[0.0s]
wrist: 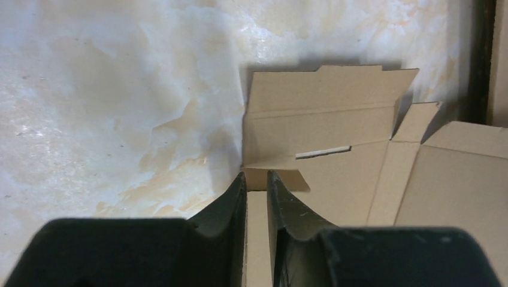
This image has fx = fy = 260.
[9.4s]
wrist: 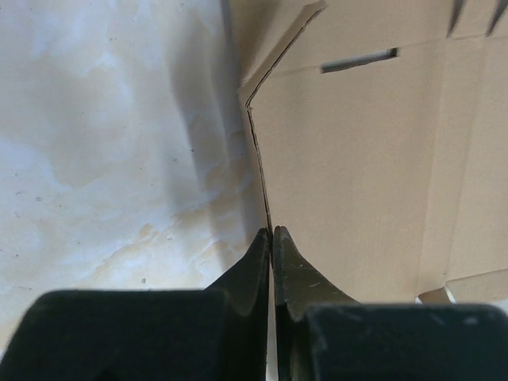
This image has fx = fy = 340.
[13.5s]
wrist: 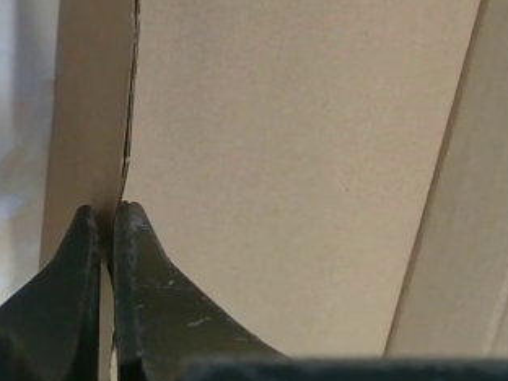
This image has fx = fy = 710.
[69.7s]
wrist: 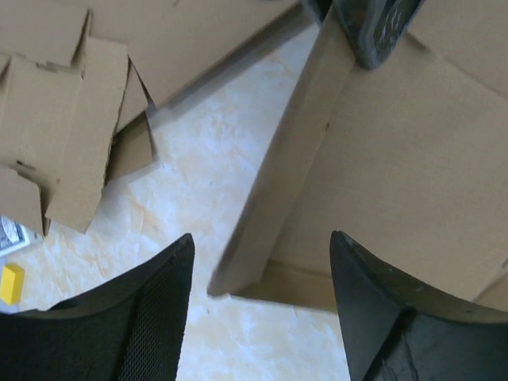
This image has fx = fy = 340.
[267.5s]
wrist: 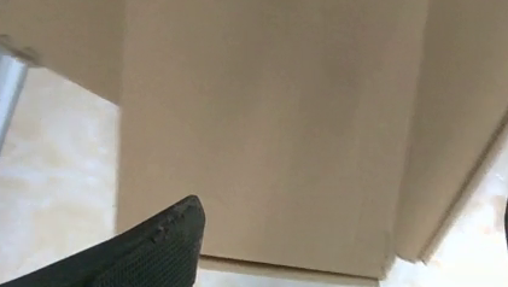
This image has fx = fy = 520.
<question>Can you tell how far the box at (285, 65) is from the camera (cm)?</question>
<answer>23.8 centimetres</answer>
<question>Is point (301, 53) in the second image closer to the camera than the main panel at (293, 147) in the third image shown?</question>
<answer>Yes</answer>
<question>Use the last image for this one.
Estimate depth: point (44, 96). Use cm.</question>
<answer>36.1 centimetres</answer>
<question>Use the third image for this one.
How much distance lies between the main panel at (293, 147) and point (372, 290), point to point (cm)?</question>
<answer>7.1 centimetres</answer>
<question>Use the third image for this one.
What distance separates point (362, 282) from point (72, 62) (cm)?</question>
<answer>13.4 centimetres</answer>
